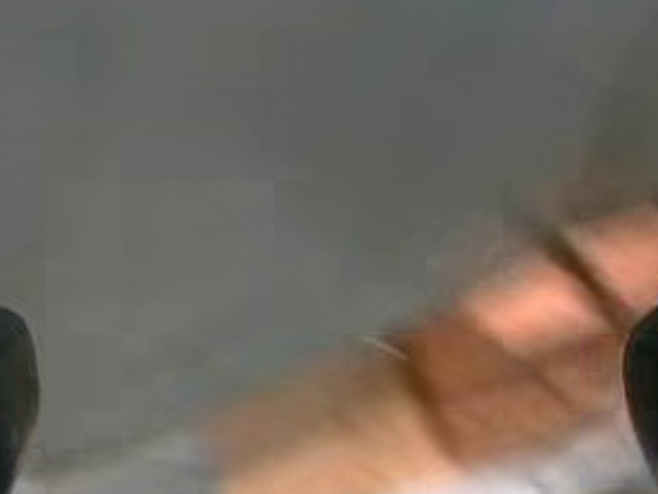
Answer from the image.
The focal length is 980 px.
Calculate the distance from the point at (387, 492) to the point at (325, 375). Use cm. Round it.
12
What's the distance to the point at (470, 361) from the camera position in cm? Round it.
79
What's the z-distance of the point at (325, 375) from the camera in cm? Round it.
91
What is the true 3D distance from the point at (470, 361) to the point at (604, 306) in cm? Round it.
12
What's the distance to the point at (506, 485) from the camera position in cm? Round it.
87
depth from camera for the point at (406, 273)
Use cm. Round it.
79
